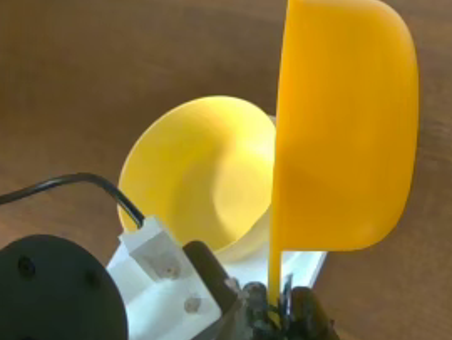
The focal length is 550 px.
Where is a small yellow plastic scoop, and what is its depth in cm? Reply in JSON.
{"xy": [347, 114], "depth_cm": 10.0}
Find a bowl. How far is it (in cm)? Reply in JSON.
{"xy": [198, 170], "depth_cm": 41.5}
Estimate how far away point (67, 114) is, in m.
0.551
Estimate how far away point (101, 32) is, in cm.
60.6
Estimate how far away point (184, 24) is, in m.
0.572
